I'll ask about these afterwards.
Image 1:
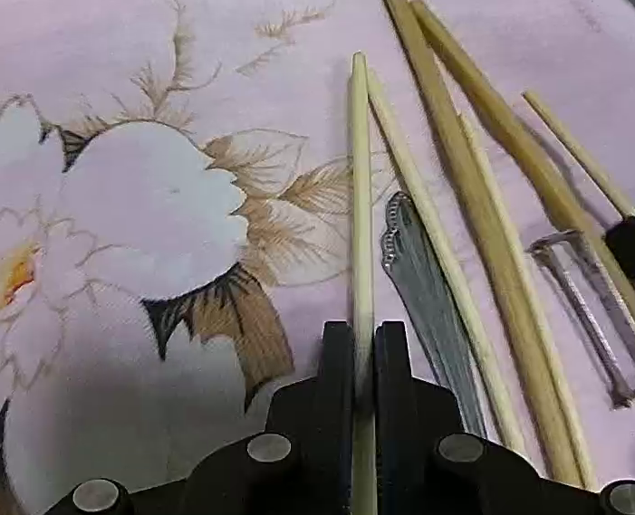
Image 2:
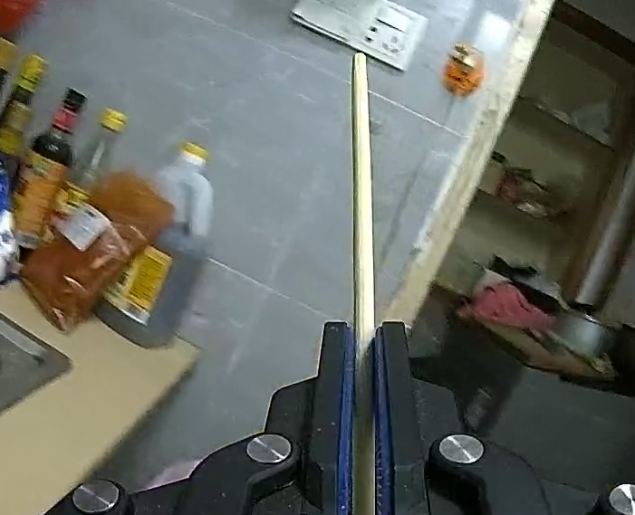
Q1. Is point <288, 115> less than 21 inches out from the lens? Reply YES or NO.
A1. NO.

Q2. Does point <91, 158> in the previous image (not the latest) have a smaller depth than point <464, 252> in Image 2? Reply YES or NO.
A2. YES.

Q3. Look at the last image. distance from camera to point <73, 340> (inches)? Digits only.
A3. 22.8

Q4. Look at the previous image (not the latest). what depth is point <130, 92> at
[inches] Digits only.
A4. 5.7

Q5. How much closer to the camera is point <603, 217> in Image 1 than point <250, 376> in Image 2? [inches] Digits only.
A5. 23.8

